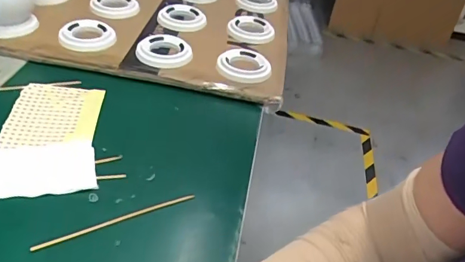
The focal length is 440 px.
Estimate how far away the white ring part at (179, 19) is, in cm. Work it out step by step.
Edges: (157, 15), (206, 22)
Actual span ~ 7.4 cm
Span in pixels = sqrt((206 - 157)**2 + (22 - 15)**2) = 49 px
Depth = focal length * actual span / span in pixels = 440 * 7.4 / 49 = 66.4 cm
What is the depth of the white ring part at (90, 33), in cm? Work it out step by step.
Edges: (58, 35), (116, 35)
Actual span ~ 7.7 cm
Span in pixels = 116 - 58 = 58 px
Depth = focal length * actual span / span in pixels = 440 * 7.7 / 58 = 58.4 cm
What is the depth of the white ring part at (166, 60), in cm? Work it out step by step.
Edges: (135, 51), (192, 51)
Actual span ~ 7.5 cm
Span in pixels = 192 - 135 = 57 px
Depth = focal length * actual span / span in pixels = 440 * 7.5 / 57 = 57.9 cm
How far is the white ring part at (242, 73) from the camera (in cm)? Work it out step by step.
Edges: (216, 62), (271, 70)
Actual span ~ 7.3 cm
Span in pixels = sqrt((271 - 216)**2 + (70 - 62)**2) = 56 px
Depth = focal length * actual span / span in pixels = 440 * 7.3 / 56 = 57.4 cm
